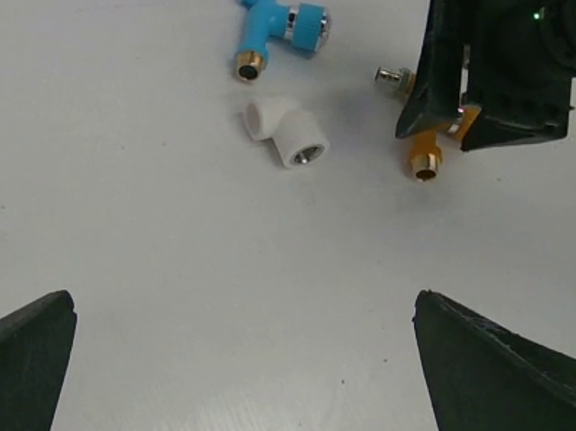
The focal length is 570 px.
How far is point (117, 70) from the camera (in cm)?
44.1
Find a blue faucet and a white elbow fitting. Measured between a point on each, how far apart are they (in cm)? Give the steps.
Blue faucet: at (302, 25), depth ≈ 48.3 cm
White elbow fitting: at (280, 120), depth ≈ 42.9 cm
Offset across the image ≈ 9.4 cm
Depth offset = 48.3 - 42.9 = 5.4 cm
Straight-line distance = √(offset across the image² + depth offset²) = √(9.4² + 5.4²) = 10.8 cm
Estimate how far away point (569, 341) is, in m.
0.448
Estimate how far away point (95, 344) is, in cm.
34.4
